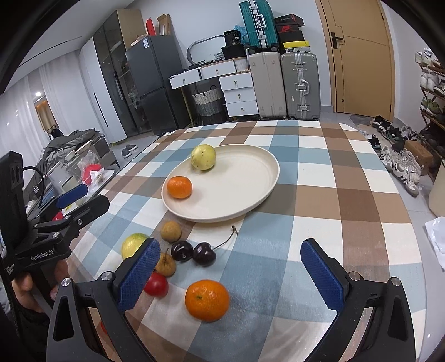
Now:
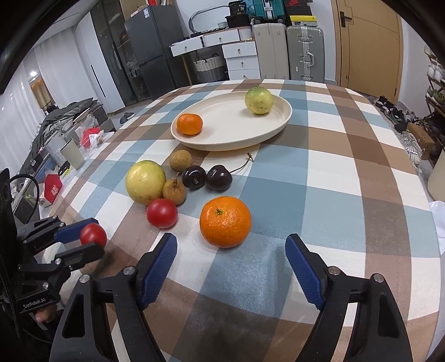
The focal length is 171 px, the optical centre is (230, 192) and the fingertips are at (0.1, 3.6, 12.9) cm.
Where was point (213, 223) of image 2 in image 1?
[194, 305]
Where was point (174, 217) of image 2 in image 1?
[165, 289]
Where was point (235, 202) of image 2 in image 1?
[215, 287]
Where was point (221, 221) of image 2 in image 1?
[201, 304]
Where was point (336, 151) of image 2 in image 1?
[323, 214]
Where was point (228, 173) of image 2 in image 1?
[212, 251]
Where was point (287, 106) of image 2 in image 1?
[275, 166]
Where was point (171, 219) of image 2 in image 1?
[162, 291]
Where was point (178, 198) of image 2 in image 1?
[168, 272]
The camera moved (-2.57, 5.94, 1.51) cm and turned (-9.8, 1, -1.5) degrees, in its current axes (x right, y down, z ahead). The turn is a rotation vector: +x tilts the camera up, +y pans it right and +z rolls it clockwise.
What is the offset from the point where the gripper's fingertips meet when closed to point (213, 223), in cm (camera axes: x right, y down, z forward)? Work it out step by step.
Match in image 1: (194, 305)
Lens distortion: too large to triangulate
Depth by eye ≈ 13.9 cm
Right of the camera = (x − centre x) × depth ÷ focal length = (213 − 230) × 13.9 ÷ 171 = -1.4 cm
Down from the camera = (y − centre y) × depth ÷ focal length = (223 − 192) × 13.9 ÷ 171 = 2.5 cm
From the fingertips = (right, down, depth) − fingertips = (-1.4, 2.5, 13.9) − (0.1, 3.6, 12.9) = (-1.5, -1.1, 1.0) cm
Would the fingertips close on that exact spot? maybe
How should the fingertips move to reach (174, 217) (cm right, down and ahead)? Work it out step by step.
Match in image 1: (165, 289)
Lens distortion: too large to triangulate
Depth by eye ≈ 17.5 cm
Right of the camera ≈ -6.0 cm
Down from the camera ≈ 2.6 cm
From the fingertips = (right, down, depth) − fingertips = (-6.0, 2.6, 17.5) − (0.1, 3.6, 12.9) = (-6.1, -1.0, 4.6) cm
Would the fingertips close on that exact spot? no
